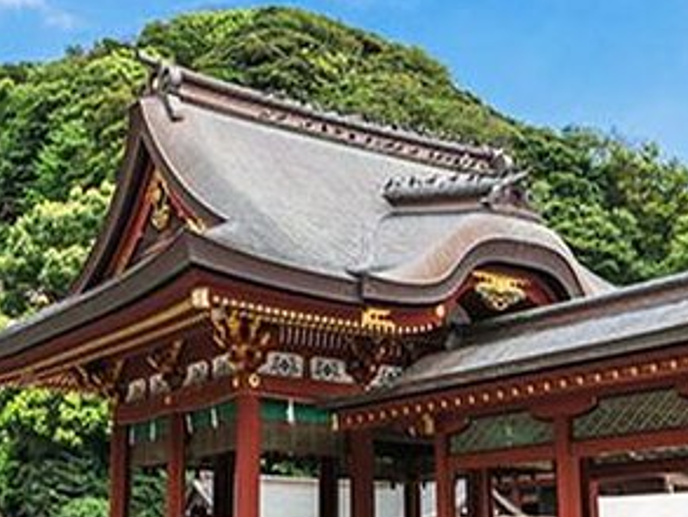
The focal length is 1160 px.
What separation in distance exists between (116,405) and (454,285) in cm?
604

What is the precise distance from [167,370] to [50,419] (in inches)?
555

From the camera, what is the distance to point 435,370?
44.6ft

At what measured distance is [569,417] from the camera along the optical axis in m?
12.2

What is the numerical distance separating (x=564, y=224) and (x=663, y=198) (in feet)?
23.2

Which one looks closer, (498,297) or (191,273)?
(191,273)

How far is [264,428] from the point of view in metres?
14.3

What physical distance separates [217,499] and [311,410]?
3.55m

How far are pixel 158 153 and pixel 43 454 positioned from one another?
1533 cm

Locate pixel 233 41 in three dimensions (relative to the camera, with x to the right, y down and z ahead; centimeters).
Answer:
(-609, -1192, 6398)

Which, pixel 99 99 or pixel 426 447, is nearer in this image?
pixel 426 447

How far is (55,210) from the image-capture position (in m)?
34.4

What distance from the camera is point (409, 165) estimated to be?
20.0 meters

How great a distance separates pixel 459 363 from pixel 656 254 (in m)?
35.0

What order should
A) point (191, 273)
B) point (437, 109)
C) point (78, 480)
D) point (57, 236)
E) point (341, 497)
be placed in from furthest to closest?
point (437, 109), point (57, 236), point (78, 480), point (341, 497), point (191, 273)

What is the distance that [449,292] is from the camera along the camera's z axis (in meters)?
13.8

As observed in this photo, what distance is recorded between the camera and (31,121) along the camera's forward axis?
216 feet

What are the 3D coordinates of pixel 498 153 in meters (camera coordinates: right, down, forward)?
(2.63, -1.77, 20.01)

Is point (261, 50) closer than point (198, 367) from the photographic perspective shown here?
No

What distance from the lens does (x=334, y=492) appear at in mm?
15056

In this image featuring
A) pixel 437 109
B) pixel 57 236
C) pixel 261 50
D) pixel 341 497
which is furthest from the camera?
pixel 261 50

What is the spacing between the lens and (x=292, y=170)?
1765 centimetres

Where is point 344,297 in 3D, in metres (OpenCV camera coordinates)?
(0.00, 0.44, 13.23)
